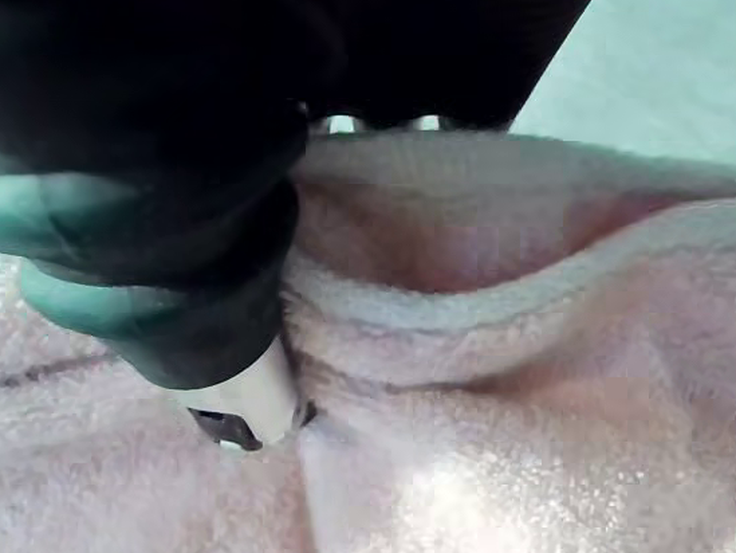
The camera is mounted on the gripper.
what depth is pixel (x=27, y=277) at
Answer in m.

0.065

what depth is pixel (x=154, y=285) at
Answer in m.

0.063

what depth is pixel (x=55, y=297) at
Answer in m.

0.063

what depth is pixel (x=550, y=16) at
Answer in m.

0.098

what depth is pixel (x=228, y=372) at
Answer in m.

0.069

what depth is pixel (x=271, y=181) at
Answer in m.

0.061

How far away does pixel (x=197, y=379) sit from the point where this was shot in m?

0.069

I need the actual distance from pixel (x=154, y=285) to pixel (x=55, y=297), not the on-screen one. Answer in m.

0.015

